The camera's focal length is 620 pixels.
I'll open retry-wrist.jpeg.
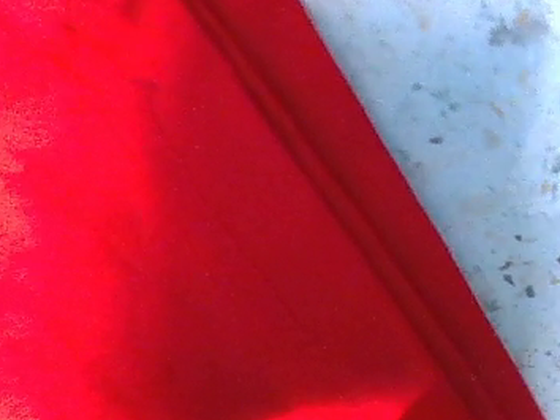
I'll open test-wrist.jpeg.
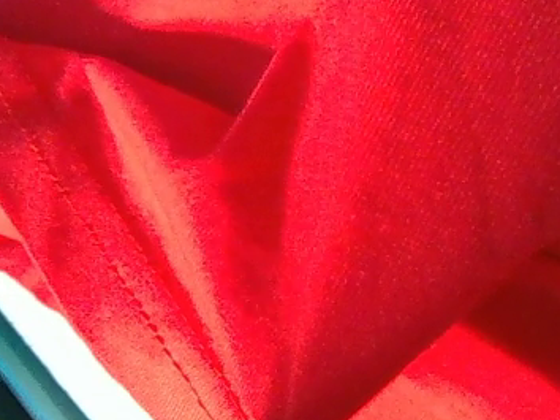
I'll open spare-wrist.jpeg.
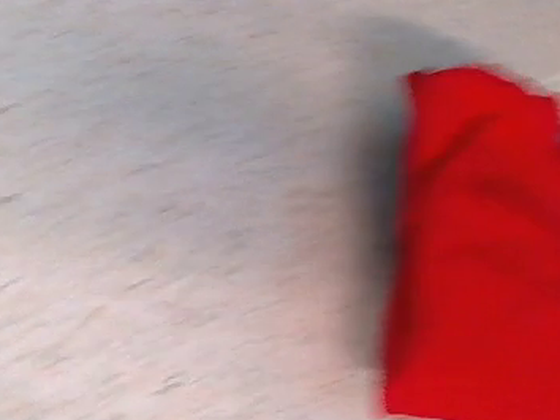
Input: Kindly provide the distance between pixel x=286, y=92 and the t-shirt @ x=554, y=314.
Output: About 16.4 cm.
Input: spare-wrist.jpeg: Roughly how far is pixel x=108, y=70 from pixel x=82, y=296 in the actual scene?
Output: About 10.5 cm.
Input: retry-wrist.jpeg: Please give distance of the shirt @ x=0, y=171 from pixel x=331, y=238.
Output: About 5.3 cm.
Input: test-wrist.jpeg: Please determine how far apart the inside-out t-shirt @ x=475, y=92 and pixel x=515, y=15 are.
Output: About 1.0 cm.
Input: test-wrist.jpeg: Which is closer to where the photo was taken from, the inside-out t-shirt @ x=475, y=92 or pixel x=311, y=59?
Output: The inside-out t-shirt @ x=475, y=92.
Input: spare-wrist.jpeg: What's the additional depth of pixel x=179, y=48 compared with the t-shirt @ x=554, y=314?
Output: About 4.6 cm.
